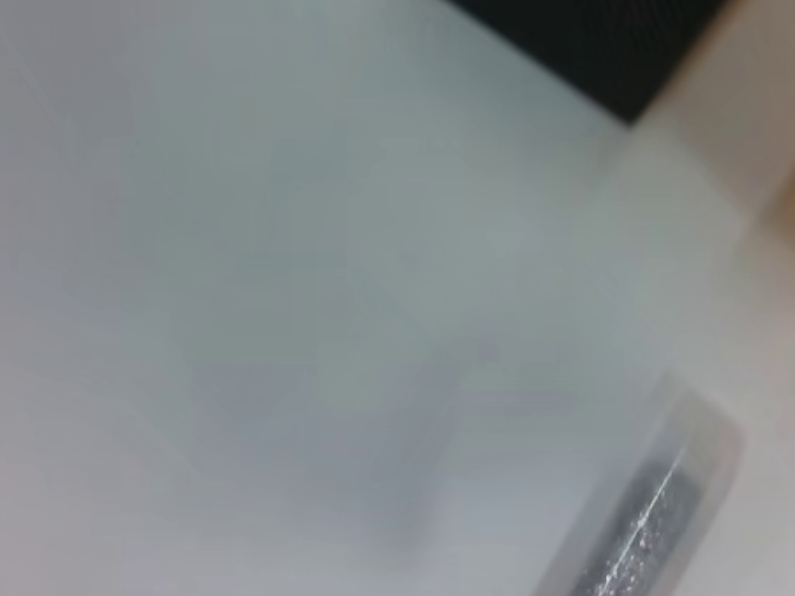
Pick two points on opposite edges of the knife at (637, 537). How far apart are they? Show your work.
True size ≈ 2.6 cm
Opposite edges: (586, 508), (685, 565)
Size in pixels = √((685 - 586)² + (565 - 508)²) = 114 px
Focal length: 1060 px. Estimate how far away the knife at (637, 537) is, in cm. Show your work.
Depth = focal length × true size / size in pixels = 1060 × 2.6 / 114 = 24.2 cm
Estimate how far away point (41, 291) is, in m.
0.252
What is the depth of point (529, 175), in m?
0.262
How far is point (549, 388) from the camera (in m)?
0.251
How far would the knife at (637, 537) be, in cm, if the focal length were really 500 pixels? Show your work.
Depth = focal length × true size / size in pixels = 500 × 2.6 / 114 = 11.4 cm
